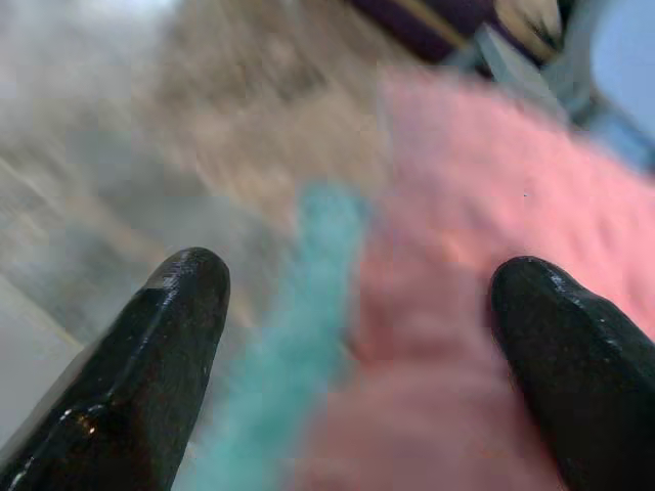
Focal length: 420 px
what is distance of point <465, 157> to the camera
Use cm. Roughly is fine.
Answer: Depth: 14 cm.
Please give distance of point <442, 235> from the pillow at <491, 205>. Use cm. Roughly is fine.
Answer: Close to 2 cm.
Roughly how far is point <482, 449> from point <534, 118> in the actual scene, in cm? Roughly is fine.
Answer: Straight line: 13 cm.
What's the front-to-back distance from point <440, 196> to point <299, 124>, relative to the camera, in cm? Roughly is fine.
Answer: About 82 cm further away.
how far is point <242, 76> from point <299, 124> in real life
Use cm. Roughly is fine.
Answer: About 17 cm apart.
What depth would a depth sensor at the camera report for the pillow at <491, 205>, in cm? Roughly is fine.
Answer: About 12 cm from the camera.
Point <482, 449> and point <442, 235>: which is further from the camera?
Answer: Point <442, 235>, I'd say.
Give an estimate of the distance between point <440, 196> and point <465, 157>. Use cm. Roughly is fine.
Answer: Straight line: 2 cm.
